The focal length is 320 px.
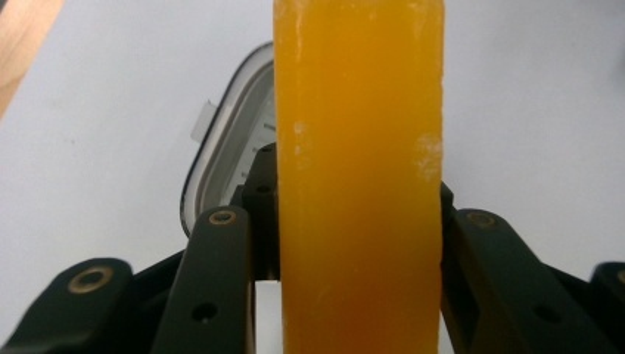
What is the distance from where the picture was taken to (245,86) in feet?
0.584

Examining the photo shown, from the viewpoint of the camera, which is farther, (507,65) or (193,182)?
(507,65)

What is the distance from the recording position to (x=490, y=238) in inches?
2.77

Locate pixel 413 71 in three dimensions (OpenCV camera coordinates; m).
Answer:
(0.021, -0.022, 0.067)

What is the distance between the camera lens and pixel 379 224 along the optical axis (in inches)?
2.76

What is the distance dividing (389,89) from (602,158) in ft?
0.774

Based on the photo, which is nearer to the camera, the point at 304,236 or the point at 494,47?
the point at 304,236

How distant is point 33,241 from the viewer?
21.9 centimetres

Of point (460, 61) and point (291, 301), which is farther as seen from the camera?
point (460, 61)

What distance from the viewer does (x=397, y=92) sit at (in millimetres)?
67

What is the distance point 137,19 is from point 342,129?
23.9cm

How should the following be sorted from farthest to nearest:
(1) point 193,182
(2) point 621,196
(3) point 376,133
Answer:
(2) point 621,196 > (1) point 193,182 > (3) point 376,133

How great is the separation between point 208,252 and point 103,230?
0.198 m

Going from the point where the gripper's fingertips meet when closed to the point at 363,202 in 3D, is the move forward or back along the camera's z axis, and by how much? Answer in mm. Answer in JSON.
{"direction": "back", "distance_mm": 38}

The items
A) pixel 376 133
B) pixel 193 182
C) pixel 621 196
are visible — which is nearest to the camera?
pixel 376 133

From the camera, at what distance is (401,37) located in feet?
0.217

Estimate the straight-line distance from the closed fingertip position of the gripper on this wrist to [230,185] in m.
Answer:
0.101

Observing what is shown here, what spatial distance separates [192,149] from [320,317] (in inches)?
7.16

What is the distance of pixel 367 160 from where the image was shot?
6.8 cm

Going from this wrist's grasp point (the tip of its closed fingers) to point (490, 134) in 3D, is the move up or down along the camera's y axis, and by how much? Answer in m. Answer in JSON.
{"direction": "up", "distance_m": 0.024}

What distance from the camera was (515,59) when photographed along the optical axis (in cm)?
22.3

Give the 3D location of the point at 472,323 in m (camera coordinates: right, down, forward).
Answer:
(0.035, 0.032, 0.069)

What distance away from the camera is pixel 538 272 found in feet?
0.198

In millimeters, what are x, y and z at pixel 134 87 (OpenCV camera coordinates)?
(-128, -65, 229)

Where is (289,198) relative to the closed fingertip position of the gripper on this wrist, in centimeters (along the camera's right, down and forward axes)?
(-1.0, 0.9, -3.6)

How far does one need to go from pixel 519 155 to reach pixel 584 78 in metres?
0.072
